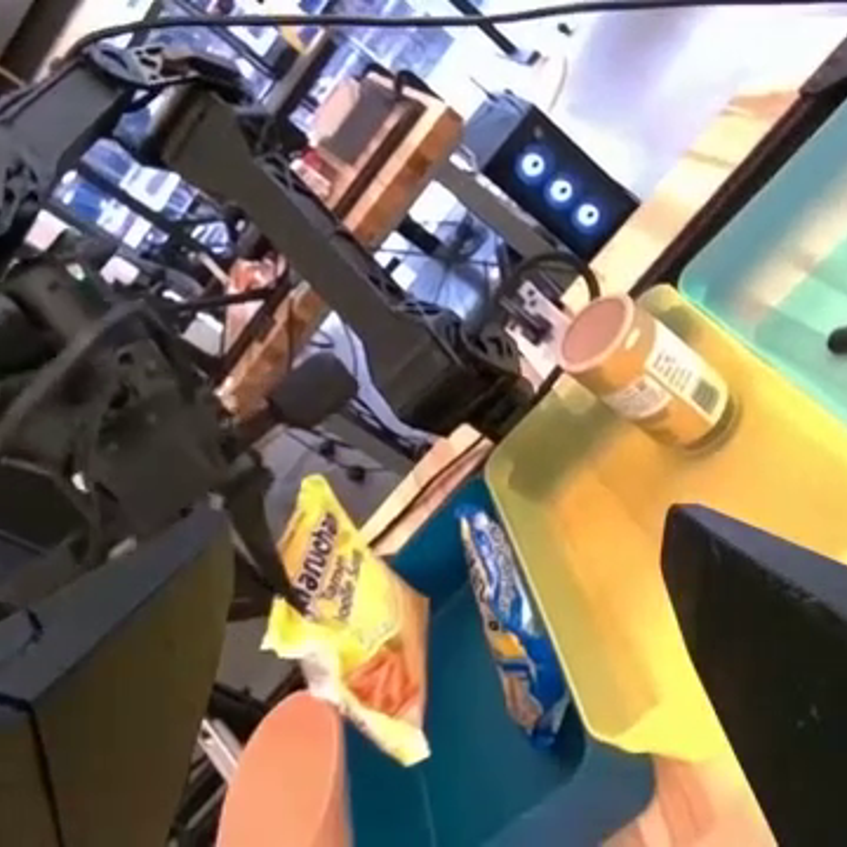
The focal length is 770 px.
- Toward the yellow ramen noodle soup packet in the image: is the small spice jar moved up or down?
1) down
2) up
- 1
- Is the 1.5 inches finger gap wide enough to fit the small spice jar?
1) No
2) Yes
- 1
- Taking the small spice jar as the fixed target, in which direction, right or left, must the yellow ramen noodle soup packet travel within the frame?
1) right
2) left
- 1
